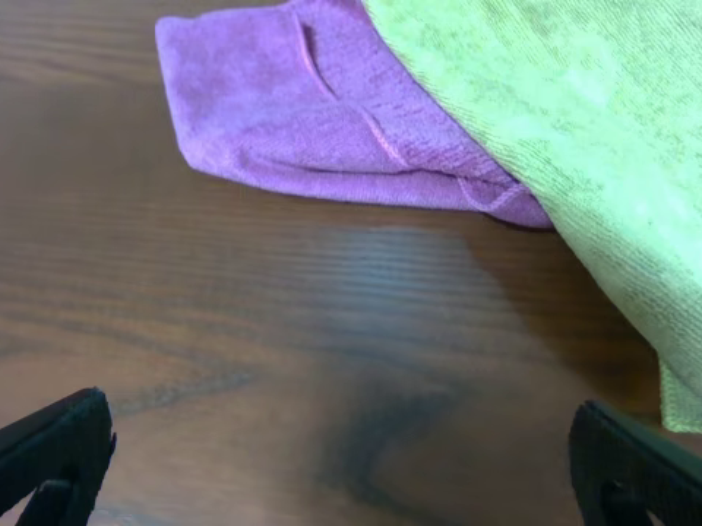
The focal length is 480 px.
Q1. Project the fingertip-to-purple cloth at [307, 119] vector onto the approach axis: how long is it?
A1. About 6.3 inches

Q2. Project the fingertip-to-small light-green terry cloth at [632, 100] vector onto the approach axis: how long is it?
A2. About 7.7 inches

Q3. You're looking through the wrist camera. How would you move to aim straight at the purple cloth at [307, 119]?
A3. Left 0.6 inches and up 1.5 inches

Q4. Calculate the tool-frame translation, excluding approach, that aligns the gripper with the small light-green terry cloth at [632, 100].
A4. Right 6.2 inches and up 1.8 inches

